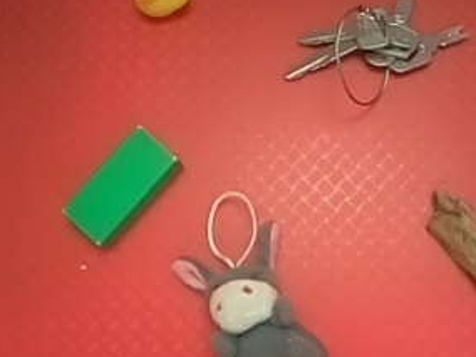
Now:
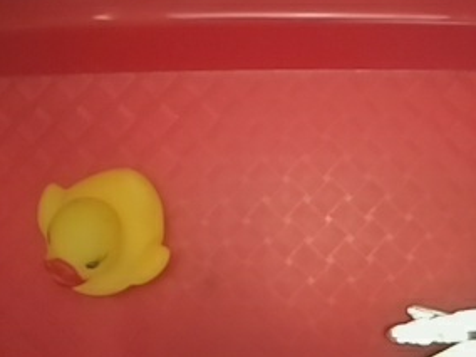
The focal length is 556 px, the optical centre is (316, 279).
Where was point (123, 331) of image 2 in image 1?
[167, 38]
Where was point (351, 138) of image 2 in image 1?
out of view
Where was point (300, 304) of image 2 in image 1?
[253, 27]
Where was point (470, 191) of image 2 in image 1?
out of view
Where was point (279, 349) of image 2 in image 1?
[242, 48]
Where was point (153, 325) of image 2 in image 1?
[181, 36]
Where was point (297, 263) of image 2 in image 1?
[252, 9]
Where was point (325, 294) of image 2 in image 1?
[266, 23]
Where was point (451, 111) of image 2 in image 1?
out of view
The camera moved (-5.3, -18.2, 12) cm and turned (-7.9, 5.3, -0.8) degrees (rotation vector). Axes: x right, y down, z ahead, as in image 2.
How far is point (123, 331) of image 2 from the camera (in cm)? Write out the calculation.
In image 1: (167, 38)
Lens distortion: small
Without the rotation = (167, 38) rotated by (7.9, -5.3, 0.8) degrees = (101, -72)
Shift in y = -72 - 331 = -403 px
Pixels from centre = -72 - 279 = -351 px
Depth = (focal length * move down - pixels from centre * move ahead) / shift = (556 * (-18.2) - (-351) * 12) / (-403) = (-10119.2 - (-4212)) / (-403) = -5907.2 / (-403) = 14.7 cm
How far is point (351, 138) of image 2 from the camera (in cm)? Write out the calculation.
In image 1: out of view, so can't triangulate
Estimated depth ≈ 14.8 cm
